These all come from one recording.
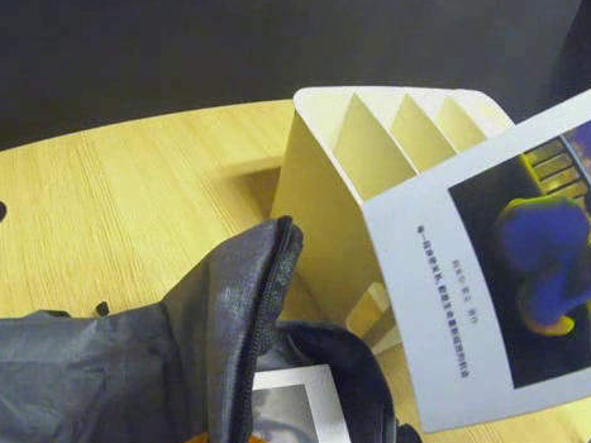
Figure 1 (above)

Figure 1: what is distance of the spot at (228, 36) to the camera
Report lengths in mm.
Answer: I'd estimate 552mm.
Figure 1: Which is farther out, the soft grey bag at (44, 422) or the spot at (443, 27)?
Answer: the spot at (443, 27)
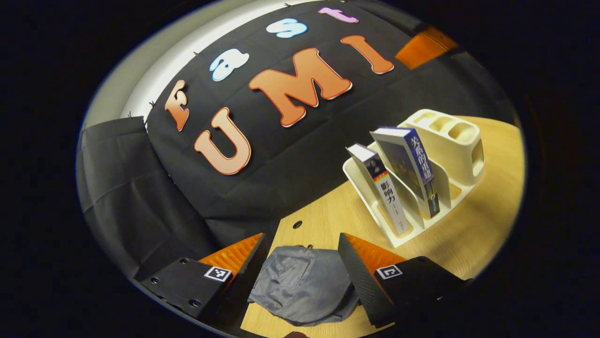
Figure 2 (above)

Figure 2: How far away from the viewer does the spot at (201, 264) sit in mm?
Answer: I'd say 64mm.
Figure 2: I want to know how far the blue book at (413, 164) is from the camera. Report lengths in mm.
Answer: 229mm from the camera.
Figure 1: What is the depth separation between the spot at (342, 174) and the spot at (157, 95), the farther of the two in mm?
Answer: Roughly 231mm.
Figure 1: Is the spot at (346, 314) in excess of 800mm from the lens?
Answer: No.
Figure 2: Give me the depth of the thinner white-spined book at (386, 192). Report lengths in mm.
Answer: The camera is 243mm from the thinner white-spined book at (386, 192).
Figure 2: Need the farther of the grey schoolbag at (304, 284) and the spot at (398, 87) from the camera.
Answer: The spot at (398, 87) sits farther back.
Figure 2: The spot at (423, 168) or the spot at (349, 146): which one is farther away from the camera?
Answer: The spot at (349, 146) sits farther back.
